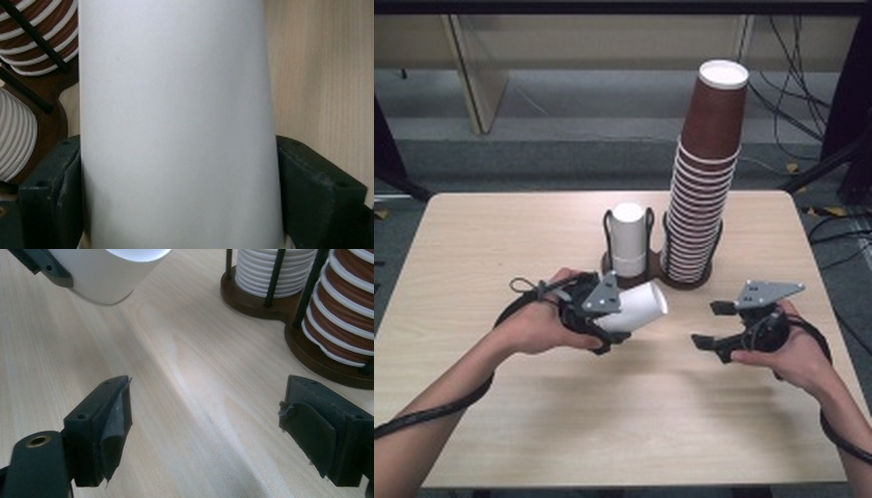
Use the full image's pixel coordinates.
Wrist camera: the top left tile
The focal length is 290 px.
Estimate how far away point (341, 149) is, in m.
0.165
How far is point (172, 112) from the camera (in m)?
0.063
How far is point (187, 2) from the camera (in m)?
0.062
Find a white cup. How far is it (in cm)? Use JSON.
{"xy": [175, 126], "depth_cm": 6.3}
